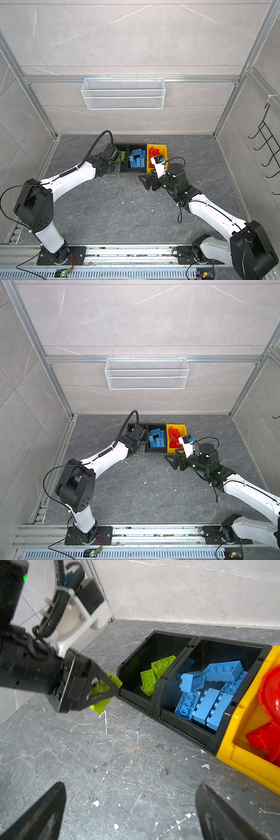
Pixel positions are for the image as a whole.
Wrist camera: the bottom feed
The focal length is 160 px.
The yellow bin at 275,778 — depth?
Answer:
About 193 millimetres from the camera.
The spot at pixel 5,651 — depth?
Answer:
About 147 millimetres from the camera.
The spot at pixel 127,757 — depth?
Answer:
About 307 millimetres from the camera.
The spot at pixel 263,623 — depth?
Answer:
About 421 millimetres from the camera.
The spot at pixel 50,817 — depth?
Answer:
About 65 millimetres from the camera.
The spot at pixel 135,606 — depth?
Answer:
About 644 millimetres from the camera.
